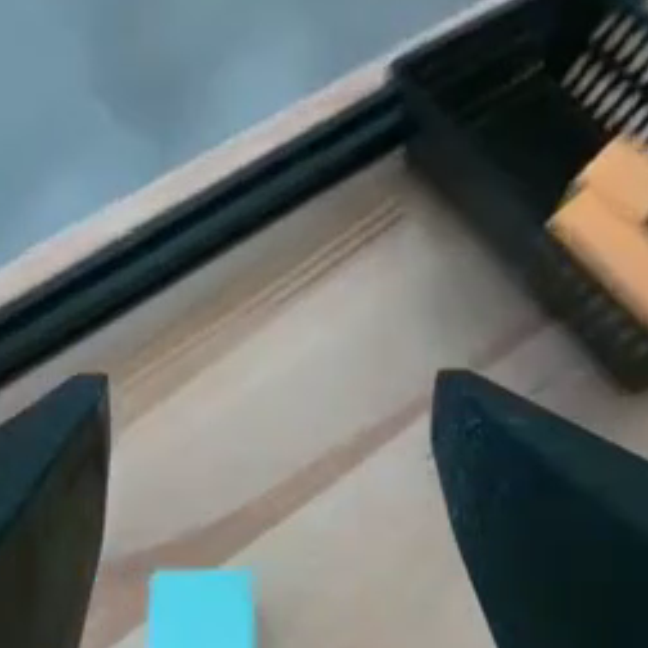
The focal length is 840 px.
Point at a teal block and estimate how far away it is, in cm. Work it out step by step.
Pixel: (201, 628)
Opposite edges: (145, 627), (258, 627)
Size in pixels = 258 - 145 = 113 px
True size ≈ 3.2 cm
Depth = focal length · true size / size in pixels = 840 · 3.2 / 113 = 23.8 cm
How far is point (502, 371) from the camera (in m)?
0.31
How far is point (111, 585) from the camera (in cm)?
26.9
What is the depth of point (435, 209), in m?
0.34
